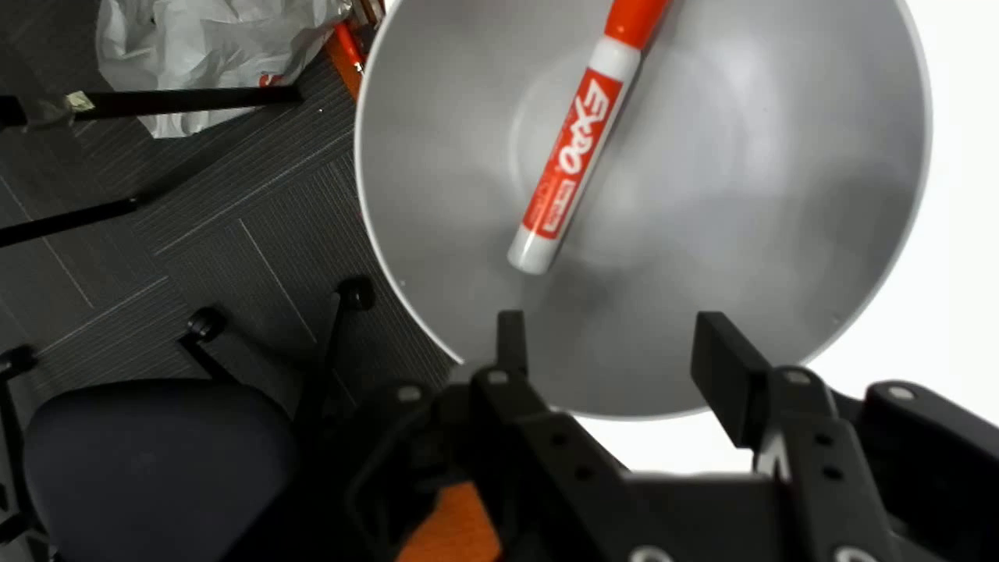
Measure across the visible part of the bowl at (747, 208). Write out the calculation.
Physical size ≈ 16.4 cm
Edge pixels: (362, 208), (916, 208)
Size in the image = 916 − 362 = 554 px
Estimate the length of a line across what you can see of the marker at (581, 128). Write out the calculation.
Physical size ≈ 1.7 cm
Edge pixels: (564, 121), (605, 140)
Size in the image = √((605 − 564)² + (140 − 121)²) = 45 px
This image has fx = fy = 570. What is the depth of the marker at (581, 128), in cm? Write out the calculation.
Depth = focal length × physical size / size in the image = 570 × 1.7 / 45 = 21.5 cm
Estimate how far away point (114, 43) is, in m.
0.80
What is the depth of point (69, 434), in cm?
80.0
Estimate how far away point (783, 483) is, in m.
0.09
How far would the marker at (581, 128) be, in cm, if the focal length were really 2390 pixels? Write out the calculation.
Depth = focal length × physical size / size in the image = 2390 × 1.7 / 45 = 90.3 cm
